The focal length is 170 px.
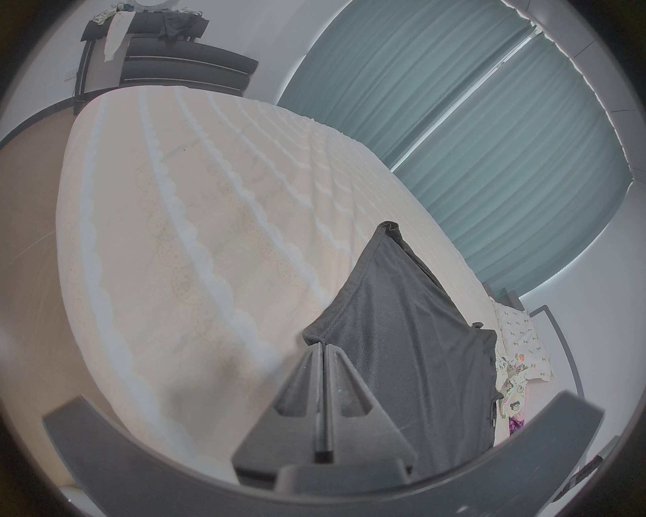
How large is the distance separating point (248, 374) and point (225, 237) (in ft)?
0.357

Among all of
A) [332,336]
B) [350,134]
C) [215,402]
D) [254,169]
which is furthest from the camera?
[350,134]

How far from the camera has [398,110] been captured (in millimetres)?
1147

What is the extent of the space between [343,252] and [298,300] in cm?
9.7

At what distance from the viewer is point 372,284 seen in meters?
0.203

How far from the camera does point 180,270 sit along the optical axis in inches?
4.00

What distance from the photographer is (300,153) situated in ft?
1.100

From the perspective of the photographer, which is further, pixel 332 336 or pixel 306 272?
pixel 306 272

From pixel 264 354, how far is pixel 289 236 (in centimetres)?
11.9

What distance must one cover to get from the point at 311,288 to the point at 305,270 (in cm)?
1.9

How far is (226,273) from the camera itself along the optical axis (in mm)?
123

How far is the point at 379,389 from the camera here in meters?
0.126

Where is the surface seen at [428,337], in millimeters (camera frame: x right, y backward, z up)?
(153, -215, -114)

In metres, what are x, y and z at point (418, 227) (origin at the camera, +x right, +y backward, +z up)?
(0.350, -0.584, 0.114)

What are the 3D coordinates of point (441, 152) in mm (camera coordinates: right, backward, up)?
(987, -1132, 885)

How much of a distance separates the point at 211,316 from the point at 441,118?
1.816 m

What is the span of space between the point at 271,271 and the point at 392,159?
1666mm

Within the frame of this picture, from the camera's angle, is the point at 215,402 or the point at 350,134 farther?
the point at 350,134

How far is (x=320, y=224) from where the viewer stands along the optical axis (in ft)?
0.761

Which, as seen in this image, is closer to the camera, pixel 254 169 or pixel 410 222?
pixel 254 169

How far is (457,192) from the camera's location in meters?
1.199

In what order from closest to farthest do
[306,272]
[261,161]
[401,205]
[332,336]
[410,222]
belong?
[332,336] → [306,272] → [261,161] → [410,222] → [401,205]

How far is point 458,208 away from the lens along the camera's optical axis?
1.246m
